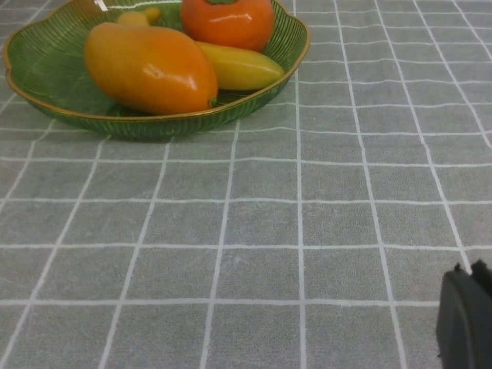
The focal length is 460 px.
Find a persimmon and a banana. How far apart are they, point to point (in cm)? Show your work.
Persimmon: pixel (227, 22), depth: about 39.8 cm
Banana: pixel (241, 67), depth: about 37.9 cm
Gap across the image: about 4.5 cm
Depth gap = 39.8 - 37.9 = 1.9 cm
Straight-line distance = sqrt(gap across the image^2 + depth gap^2) = sqrt(4.5^2 + 1.9^2) = 4.9 cm
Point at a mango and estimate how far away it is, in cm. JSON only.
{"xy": [150, 69], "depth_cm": 33.0}
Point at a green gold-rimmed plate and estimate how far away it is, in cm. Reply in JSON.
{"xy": [48, 62], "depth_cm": 40.6}
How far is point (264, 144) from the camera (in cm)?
34.9
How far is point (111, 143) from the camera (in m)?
0.347
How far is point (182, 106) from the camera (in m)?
0.339
